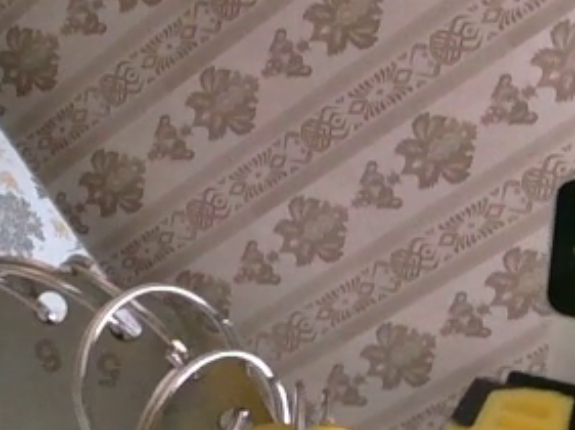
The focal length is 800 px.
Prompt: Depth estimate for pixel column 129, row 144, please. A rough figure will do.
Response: 747 millimeters

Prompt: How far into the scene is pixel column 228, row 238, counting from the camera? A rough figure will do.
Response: 750 millimeters

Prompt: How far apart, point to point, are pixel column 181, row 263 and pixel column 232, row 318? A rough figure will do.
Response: 72 millimeters

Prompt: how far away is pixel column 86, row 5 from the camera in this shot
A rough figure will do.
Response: 723 millimeters

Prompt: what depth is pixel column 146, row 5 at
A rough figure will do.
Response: 711 millimeters

